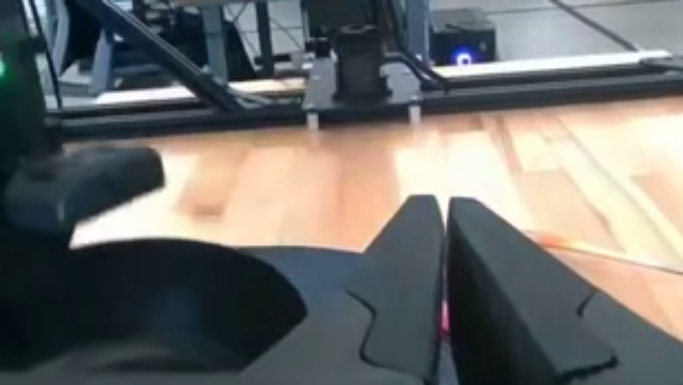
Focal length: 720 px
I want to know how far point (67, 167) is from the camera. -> About 12.6in
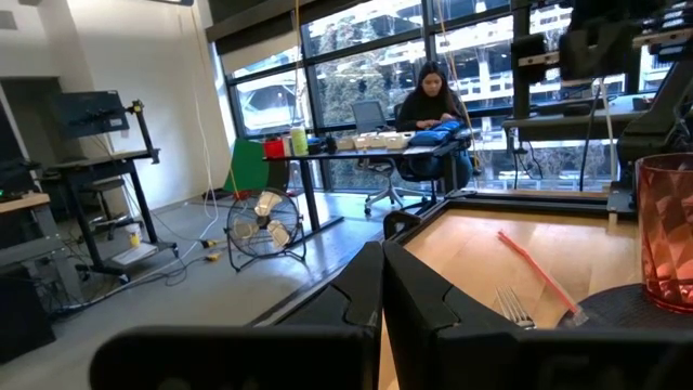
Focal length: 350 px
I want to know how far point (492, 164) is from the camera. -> About 131.6in
